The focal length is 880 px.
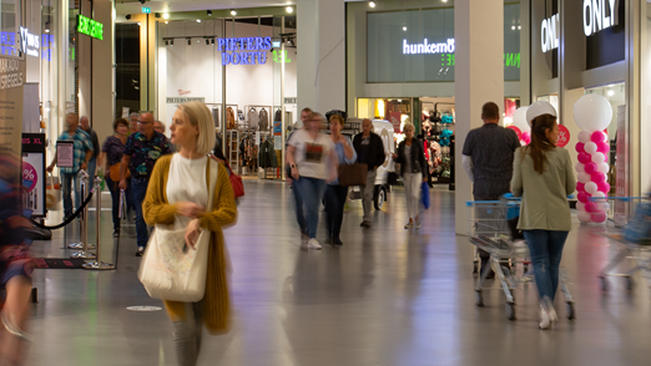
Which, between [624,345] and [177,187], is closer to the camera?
[177,187]

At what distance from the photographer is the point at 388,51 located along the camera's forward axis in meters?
25.1

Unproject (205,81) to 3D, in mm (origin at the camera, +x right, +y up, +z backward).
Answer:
(-3915, 3348, -29467)

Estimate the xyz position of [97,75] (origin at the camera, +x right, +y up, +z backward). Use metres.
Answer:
(-6.08, 2.92, -24.43)

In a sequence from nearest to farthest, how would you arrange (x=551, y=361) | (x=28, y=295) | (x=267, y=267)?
(x=28, y=295) → (x=551, y=361) → (x=267, y=267)

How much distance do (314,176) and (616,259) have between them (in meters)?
3.93

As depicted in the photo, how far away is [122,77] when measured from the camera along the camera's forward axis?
2905 cm

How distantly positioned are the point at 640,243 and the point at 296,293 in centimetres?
298

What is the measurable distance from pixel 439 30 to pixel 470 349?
1947cm

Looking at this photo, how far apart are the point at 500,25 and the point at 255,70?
16820mm

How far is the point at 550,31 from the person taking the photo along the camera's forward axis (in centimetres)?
1996

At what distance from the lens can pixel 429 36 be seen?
24355 mm

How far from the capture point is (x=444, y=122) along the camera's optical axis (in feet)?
79.8

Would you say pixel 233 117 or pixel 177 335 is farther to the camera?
pixel 233 117

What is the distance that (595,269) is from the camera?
9.13 metres

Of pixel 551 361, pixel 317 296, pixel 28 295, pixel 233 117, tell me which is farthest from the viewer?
pixel 233 117

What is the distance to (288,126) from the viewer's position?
27.6 metres

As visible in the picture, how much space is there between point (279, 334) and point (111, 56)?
20329 mm

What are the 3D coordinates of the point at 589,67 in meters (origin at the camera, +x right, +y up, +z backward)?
(5.43, 2.38, -17.76)

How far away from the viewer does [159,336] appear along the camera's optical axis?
610 centimetres

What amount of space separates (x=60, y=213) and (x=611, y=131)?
957 cm

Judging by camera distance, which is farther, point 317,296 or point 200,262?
point 317,296

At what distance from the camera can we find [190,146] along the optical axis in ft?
13.4
